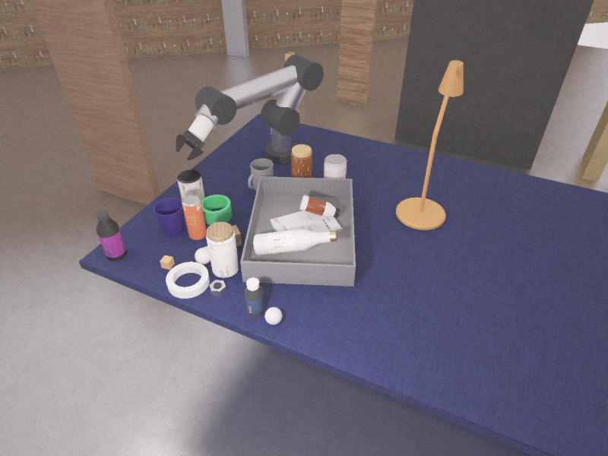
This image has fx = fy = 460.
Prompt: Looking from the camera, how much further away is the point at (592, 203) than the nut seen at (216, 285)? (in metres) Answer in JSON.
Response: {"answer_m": 0.29}

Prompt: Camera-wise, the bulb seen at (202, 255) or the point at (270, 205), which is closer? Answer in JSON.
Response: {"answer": "bulb seen at (202, 255)"}

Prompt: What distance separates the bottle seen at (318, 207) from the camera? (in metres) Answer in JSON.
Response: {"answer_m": 1.40}

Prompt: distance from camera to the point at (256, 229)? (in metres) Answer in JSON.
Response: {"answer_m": 1.41}

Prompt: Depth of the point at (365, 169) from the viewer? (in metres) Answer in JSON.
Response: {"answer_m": 1.67}

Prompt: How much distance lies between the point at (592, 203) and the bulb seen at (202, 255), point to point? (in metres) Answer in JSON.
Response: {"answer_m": 1.26}

